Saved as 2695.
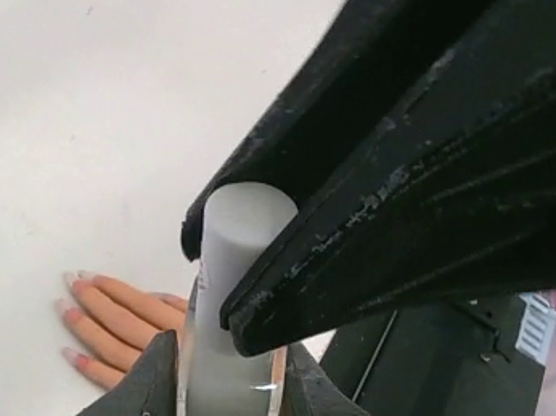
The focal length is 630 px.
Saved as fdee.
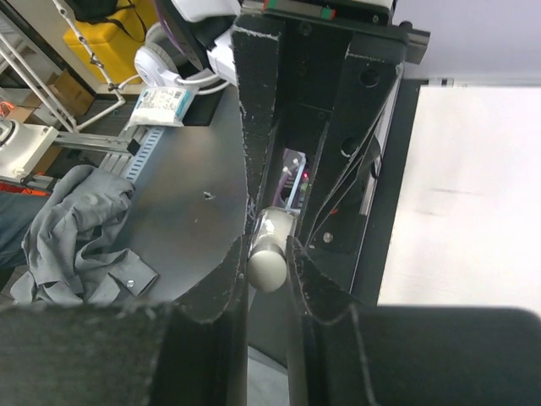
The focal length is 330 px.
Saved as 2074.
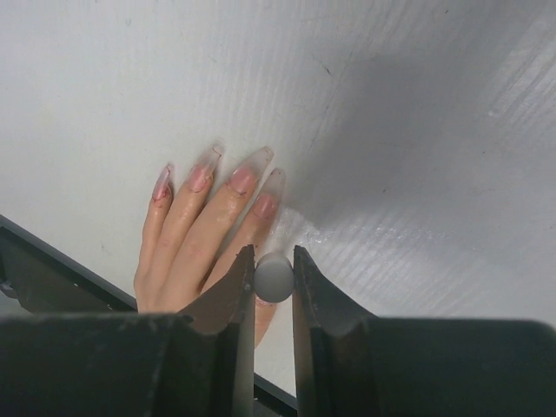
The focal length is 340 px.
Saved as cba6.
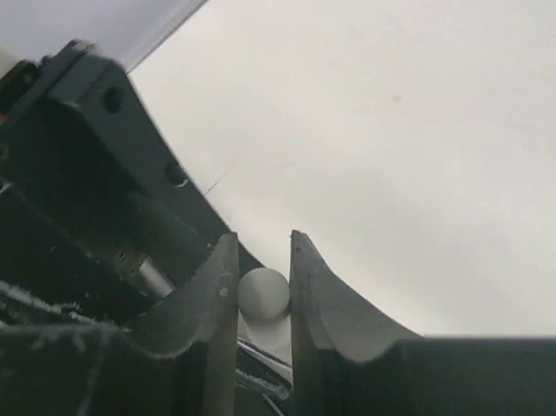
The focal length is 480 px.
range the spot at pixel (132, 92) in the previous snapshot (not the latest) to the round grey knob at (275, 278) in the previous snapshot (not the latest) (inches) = 4.3
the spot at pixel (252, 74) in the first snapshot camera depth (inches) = 23.7
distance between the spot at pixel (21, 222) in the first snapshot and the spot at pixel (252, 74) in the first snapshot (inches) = 10.5
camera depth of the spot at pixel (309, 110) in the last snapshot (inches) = 20.9
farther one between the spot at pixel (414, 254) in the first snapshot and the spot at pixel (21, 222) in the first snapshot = spot at pixel (21, 222) in the first snapshot
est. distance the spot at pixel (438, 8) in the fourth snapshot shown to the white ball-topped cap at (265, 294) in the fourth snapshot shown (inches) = 20.1
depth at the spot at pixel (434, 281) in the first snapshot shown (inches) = 4.0
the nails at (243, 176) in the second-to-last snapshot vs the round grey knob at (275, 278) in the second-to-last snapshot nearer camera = round grey knob
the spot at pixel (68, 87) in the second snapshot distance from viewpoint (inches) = 90.7
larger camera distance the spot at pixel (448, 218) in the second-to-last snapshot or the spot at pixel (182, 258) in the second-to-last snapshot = spot at pixel (182, 258) in the second-to-last snapshot
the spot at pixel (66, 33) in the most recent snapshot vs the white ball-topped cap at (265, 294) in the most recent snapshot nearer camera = white ball-topped cap at (265, 294) in the most recent snapshot
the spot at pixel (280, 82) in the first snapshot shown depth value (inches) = 24.0
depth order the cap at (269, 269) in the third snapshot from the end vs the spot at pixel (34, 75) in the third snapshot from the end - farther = spot at pixel (34, 75) in the third snapshot from the end
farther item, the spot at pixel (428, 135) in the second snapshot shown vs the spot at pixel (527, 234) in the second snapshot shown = spot at pixel (428, 135) in the second snapshot shown
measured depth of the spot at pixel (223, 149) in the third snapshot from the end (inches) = 25.2
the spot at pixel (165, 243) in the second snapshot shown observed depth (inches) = 22.5
